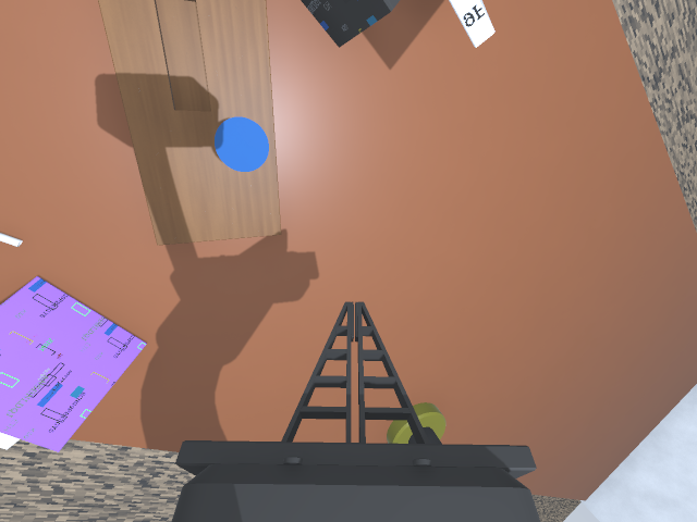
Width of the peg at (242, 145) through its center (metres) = 0.032
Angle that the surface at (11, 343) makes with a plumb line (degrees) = 45
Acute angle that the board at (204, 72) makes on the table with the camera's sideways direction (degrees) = 88
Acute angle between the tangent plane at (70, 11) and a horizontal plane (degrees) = 0
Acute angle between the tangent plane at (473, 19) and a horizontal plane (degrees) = 40
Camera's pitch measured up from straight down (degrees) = 31
